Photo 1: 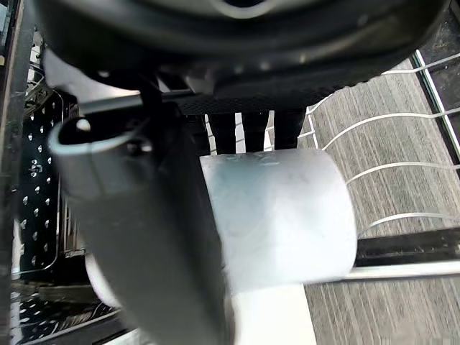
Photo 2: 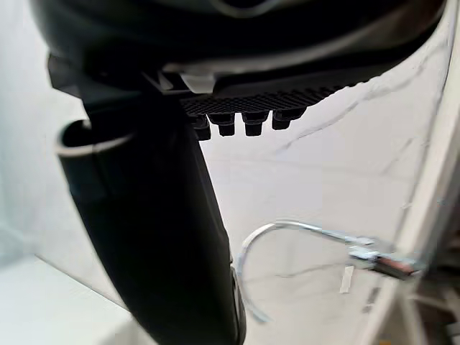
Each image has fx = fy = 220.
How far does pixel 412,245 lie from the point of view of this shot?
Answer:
Close to 40.6 cm.
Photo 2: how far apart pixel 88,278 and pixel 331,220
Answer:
Roughly 103.8 cm in a straight line.
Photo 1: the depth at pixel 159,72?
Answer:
I'd estimate 4.7 cm.
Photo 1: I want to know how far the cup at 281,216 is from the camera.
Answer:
The camera is 9.2 cm from the cup at 281,216.
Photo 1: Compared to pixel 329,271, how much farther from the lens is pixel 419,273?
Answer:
Depth difference is 4.3 cm.
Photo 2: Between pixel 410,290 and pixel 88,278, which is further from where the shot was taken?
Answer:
Looks like pixel 88,278.
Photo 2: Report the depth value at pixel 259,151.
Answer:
58.7 cm from the camera.
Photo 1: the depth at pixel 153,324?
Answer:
Pixel 153,324 sits about 6.1 cm away.
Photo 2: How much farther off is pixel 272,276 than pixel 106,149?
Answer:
My estimate is 58.5 cm.
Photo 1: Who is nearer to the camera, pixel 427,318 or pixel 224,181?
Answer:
Pretty sure it's pixel 224,181.
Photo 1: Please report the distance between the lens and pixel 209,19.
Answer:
Close to 3.8 cm.
